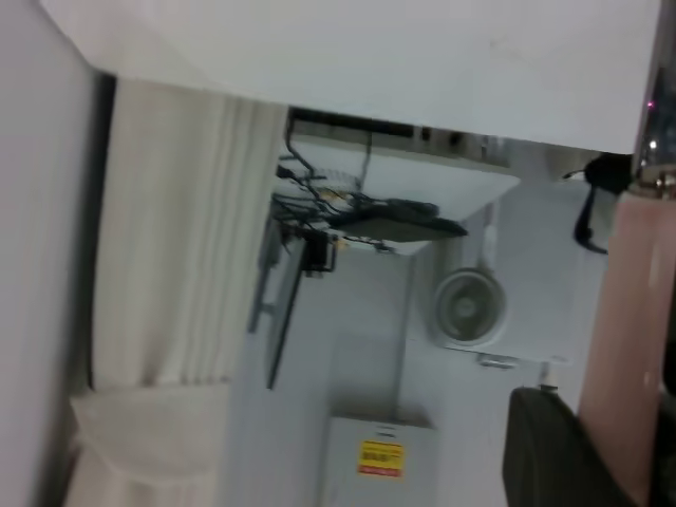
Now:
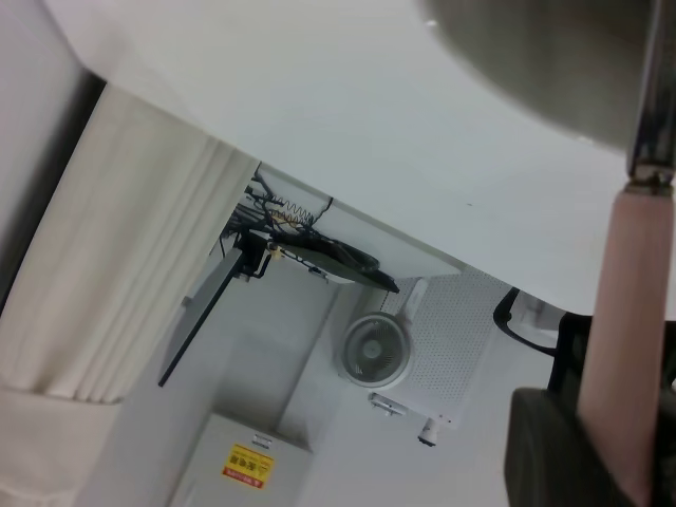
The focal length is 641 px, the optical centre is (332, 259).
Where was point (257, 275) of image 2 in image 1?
[327, 269]
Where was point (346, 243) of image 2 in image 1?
[399, 198]
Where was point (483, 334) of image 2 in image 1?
[570, 260]
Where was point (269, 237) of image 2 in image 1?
[327, 224]
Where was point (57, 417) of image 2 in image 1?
[172, 404]
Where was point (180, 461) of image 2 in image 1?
[314, 472]
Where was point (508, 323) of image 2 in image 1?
[592, 240]
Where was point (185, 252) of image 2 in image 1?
[240, 219]
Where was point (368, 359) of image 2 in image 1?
[464, 318]
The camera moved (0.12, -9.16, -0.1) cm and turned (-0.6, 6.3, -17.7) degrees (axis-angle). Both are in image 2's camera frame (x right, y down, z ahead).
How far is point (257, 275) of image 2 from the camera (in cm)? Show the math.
In image 1: (327, 269)
Lens distortion: small
Without the rotation = (327, 269) rotated by (0.6, -6.3, 17.7) degrees = (255, 250)
Shift in y = 250 - 275 = -25 px
Pixels from centre = 250 - 259 = -9 px
Depth = (focal length * move down - pixels from centre * move ahead) / shift = (641 * (-9.16) - (-9) * (-0.1)) / (-25) = (-5871.56 - 0.9) / (-25) = -5872.46 / (-25) = 234.9 cm
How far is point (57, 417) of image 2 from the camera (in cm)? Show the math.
In image 1: (172, 404)
Lens distortion: small
Without the rotation = (172, 404) rotated by (0.6, -6.3, 17.7) degrees = (59, 334)
Shift in y = 334 - 417 = -83 px
Pixels from centre = 334 - 259 = 75 px
Depth = (focal length * move down - pixels from centre * move ahead) / shift = (641 * (-9.16) - 75 * (-0.1)) / (-83) = (-5871.56 - (-7.5)) / (-83) = -5864.06 / (-83) = 70.7 cm
